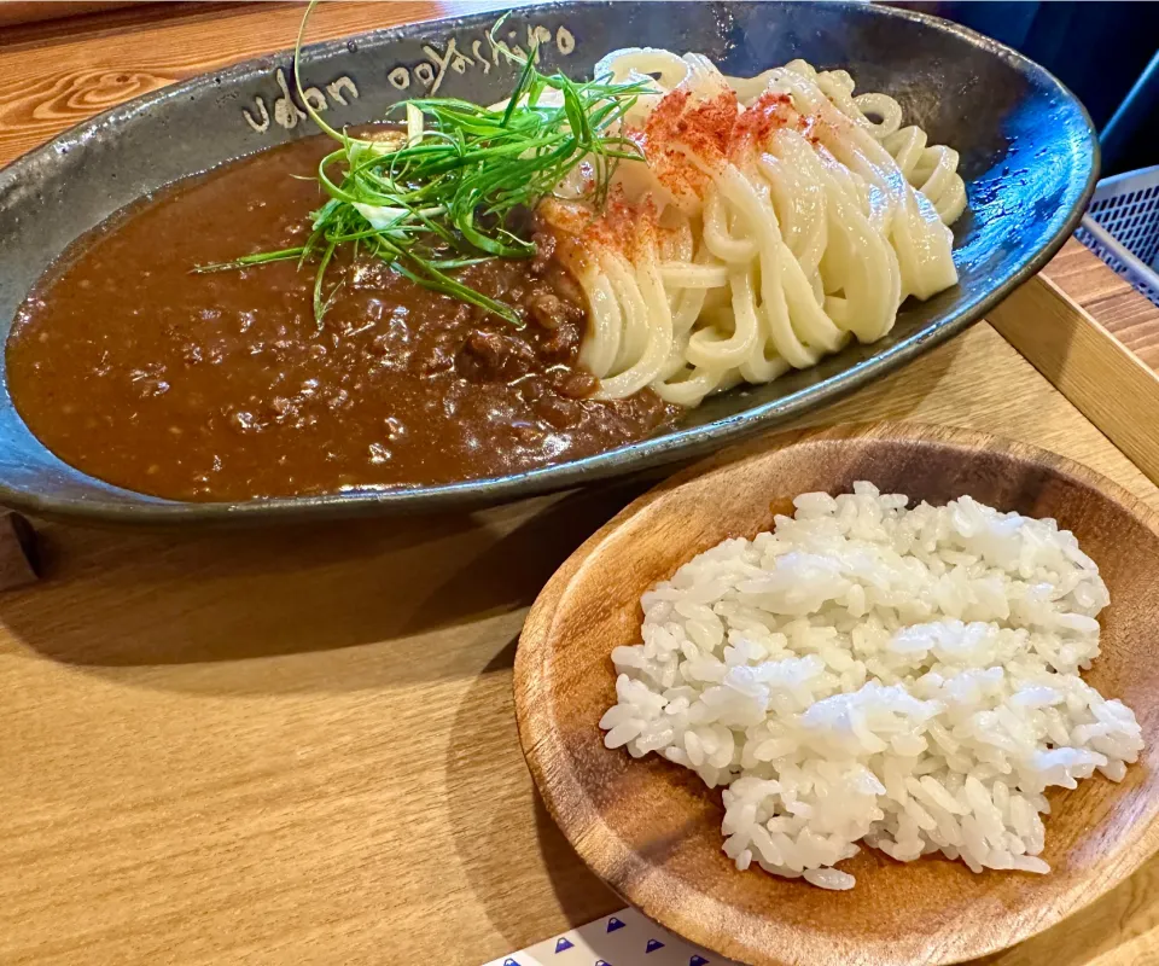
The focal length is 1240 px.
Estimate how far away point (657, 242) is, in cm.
35.2
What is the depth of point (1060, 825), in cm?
25.5
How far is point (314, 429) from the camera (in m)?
0.31
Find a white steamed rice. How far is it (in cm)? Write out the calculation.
Pixel: (875, 681)
Opposite edges: (619, 691), (1117, 700)
Size in pixels = √((1117 - 619)² + (700 - 691)²) = 498 px
Actual size ≈ 10.7 cm
Distance from the camera = focal length × actual size / size in pixels = 1240 × 10.7 / 498 = 26.6 cm
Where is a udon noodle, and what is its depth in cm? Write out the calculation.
Pixel: (750, 226)
Opposite edges: (583, 287), (956, 153)
Size in pixels = √((956 - 583)² + (287 - 153)²) = 396 px
Actual size ≈ 11.2 cm
Distance from the camera = focal length × actual size / size in pixels = 1240 × 11.2 / 396 = 35.1 cm
